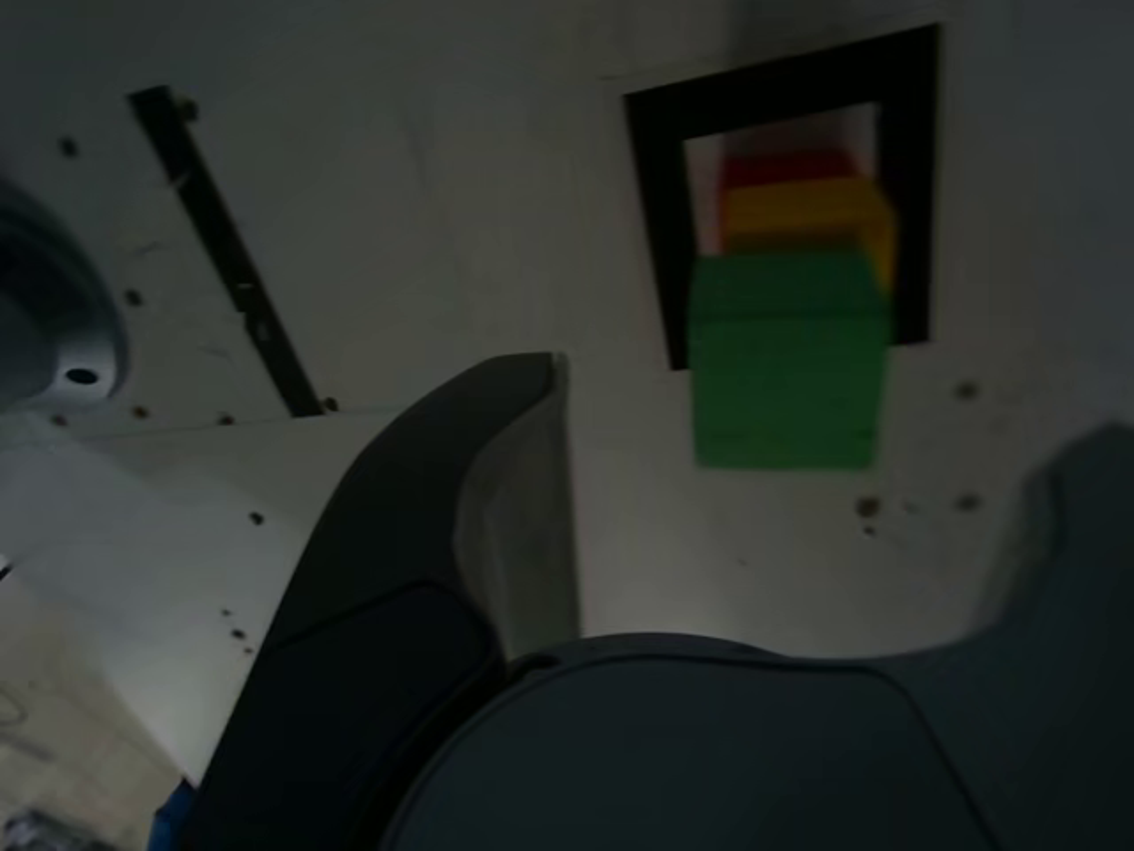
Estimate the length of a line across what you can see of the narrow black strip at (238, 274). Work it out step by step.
Actual size ≈ 15.0 cm
Opposite edges: (147, 91), (309, 416)
Size in pixels = √((309 − 147)² + (416 − 91)²) = 363 px
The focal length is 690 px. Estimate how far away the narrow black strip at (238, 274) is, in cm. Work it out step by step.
Depth = focal length × actual size / size in pixels = 690 × 15.0 / 363 = 28.5 cm
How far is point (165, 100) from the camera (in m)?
0.268
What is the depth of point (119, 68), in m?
0.265
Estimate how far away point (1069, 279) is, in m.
0.235
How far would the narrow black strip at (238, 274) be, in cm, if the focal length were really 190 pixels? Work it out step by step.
Depth = focal length × actual size / size in pixels = 190 × 15.0 / 363 = 7.9 cm
